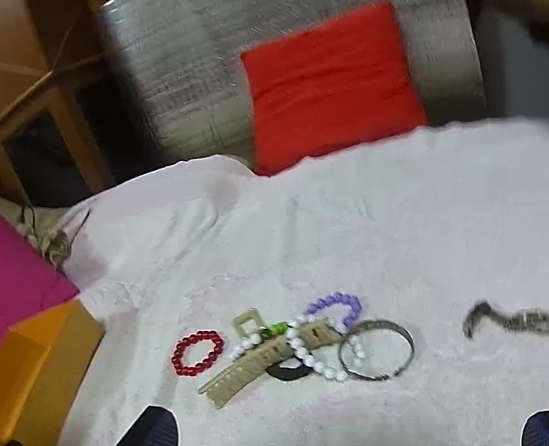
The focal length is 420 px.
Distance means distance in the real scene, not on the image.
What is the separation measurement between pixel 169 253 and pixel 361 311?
39.5 centimetres

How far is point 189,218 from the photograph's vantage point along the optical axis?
75.3 centimetres

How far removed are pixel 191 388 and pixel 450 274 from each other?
0.277 meters

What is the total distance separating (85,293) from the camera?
2.258ft

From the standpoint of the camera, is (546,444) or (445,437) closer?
(546,444)

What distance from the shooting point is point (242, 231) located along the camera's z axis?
0.635 metres

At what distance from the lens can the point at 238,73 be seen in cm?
112.4

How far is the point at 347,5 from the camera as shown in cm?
96.0

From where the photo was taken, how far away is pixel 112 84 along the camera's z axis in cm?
120.3

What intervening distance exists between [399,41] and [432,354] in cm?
86.3

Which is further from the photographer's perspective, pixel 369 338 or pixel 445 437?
pixel 369 338

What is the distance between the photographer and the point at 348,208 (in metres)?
0.571

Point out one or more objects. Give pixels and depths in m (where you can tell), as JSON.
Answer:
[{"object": "purple bead bracelet", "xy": [337, 299]}, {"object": "red bead bracelet", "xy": [196, 352]}, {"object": "white bead bracelet", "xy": [315, 362]}, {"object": "orange box", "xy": [22, 388]}, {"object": "red cushion", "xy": [334, 83], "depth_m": 0.922}, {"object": "metal bangle", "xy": [378, 350]}]

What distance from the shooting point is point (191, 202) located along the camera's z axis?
2.546ft

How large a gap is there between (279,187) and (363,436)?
1.732 feet

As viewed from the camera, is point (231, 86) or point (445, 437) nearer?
point (445, 437)

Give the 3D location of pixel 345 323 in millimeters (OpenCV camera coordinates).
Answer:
(64, 92, 367)

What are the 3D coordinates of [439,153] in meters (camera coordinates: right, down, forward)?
(0.264, -0.119, 0.636)
